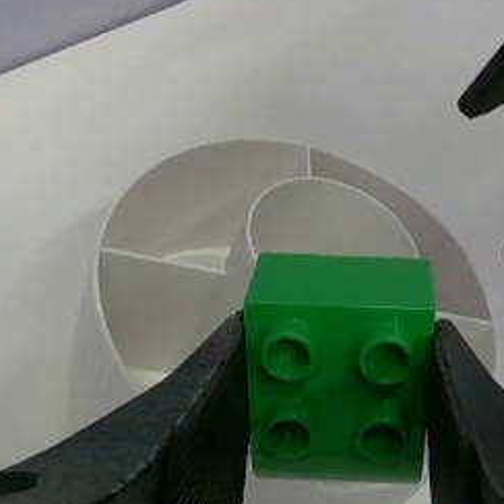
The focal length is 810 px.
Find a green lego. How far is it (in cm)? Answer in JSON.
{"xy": [341, 327], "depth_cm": 13.2}
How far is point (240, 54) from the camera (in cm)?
51.0
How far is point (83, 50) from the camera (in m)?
0.455
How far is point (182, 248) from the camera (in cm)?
35.6
